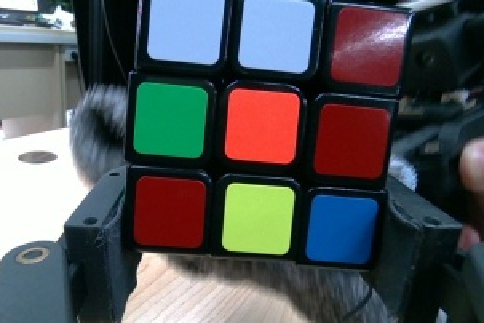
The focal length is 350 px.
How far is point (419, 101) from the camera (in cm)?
18.5
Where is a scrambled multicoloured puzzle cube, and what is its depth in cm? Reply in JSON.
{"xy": [265, 83], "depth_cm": 7.7}
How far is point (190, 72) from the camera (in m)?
0.08
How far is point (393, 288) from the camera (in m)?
0.08
